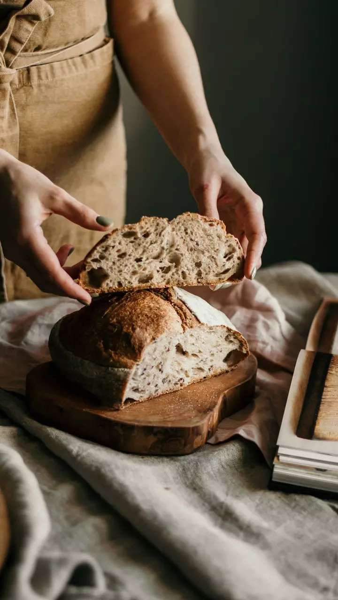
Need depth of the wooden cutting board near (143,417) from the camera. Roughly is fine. 0.95 m
